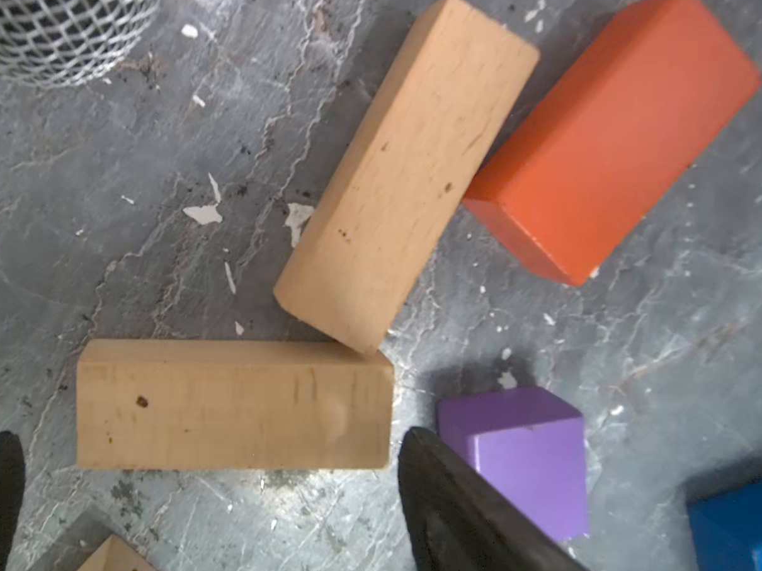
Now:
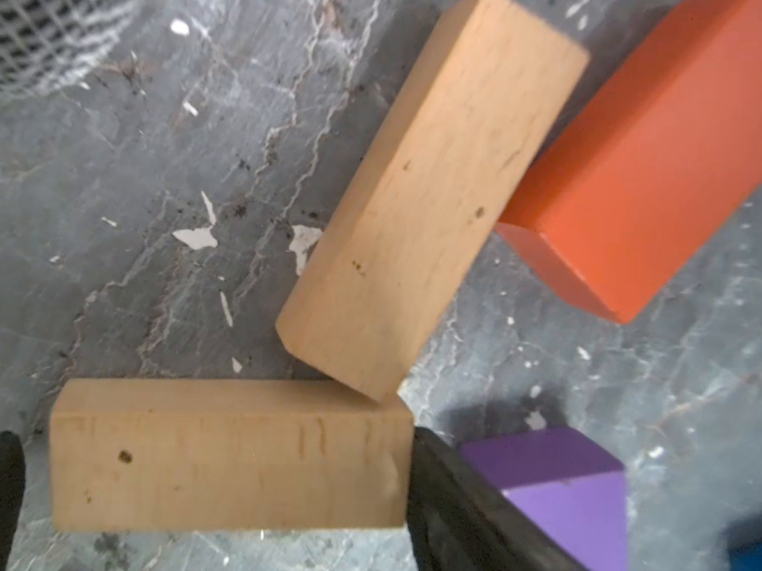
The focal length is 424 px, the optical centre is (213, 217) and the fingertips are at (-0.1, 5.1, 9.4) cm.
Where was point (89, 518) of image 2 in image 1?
[110, 456]
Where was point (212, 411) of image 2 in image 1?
[218, 363]
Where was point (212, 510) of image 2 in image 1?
[218, 450]
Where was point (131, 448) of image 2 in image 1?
[147, 394]
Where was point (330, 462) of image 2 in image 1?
[321, 407]
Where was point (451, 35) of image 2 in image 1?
[421, 36]
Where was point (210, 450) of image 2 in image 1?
[216, 396]
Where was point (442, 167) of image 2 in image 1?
[415, 148]
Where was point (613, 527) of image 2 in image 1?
[575, 473]
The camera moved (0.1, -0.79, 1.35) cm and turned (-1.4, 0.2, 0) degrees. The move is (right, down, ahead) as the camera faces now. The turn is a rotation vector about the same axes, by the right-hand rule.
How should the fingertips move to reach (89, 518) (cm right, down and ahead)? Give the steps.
Match in image 1: (110, 456)
Lens distortion: small
Corrected for the turn = (110, 456) rotated by (1.4, -0.2, 0) degrees = (110, 443)
Shift in y = 443 - 518 = -75 px
Pixels from centre = 443 - 217 = 226 px
Depth = (focal length * move down - pixels from centre * move ahead) / shift = (424 * (-0.79) - 226 * 1.35) / (-75) = (-334.96 - 305.1) / (-75) = -640.06 / (-75) = 8.5 cm
Right of the camera ~ -2.5 cm
Down from the camera ~ 5.7 cm
From the fingertips = (right, down, depth) - fingertips = (-2.5, 5.7, 8.5) - (-0.1, 5.1, 9.4) = (-2.4, 0.6, -0.9) cm
Between the fingers? maybe
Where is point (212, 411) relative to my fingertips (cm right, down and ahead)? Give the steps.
Match in image 1: (218, 363)
Lens distortion: small
Corrected for the turn = (218, 363) rotated by (1.4, -0.2, 0) degrees = (216, 352)
Shift in y = 352 - 411 = -59 px
Pixels from centre = 352 - 217 = 135 px
Depth = (focal length * move down - pixels from centre * move ahead) / shift = (424 * (-0.79) - 135 * 1.35) / (-59) = (-334.96 - 182.25) / (-59) = -517.21 / (-59) = 8.8 cm
Right of the camera ~ 0.0 cm
Down from the camera ~ 3.8 cm
From the fingertips = (right, down, depth) - fingertips = (0.0, 3.8, 8.8) - (-0.1, 5.1, 9.4) = (0.1, -1.3, -0.6) cm
Between the fingers? maybe
